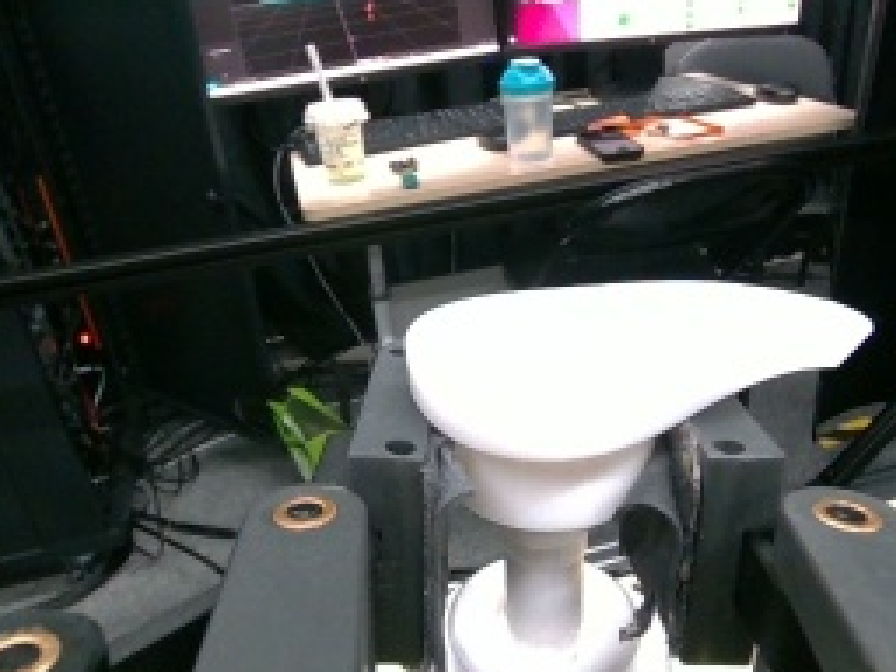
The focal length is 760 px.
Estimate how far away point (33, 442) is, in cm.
138.0
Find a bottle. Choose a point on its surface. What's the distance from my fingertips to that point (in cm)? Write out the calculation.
Where the fingertips would meet: pixel (529, 407), depth: about 11.4 cm
Bottle: pixel (523, 78), depth: about 119.5 cm
Forward = object depth - fingertip depth = 119.5 - 11.4 = 108.1 cm
Right of the fingertips: about 8.2 cm
Down from the fingertips: about -44.6 cm
Distance = sqrt(forward^2 + right^2 + down^2) = sqrt(108.1^2 + 8.2^2 + (-44.6)^2) = 117.2 cm
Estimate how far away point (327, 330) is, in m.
2.149
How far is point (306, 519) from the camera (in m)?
0.072
